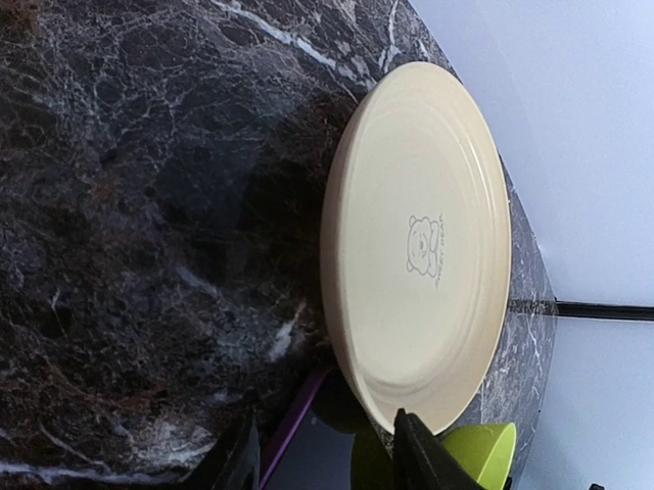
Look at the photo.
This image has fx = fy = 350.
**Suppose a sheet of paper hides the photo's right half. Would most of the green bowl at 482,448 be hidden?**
Yes

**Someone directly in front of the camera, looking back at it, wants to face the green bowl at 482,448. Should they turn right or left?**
Left

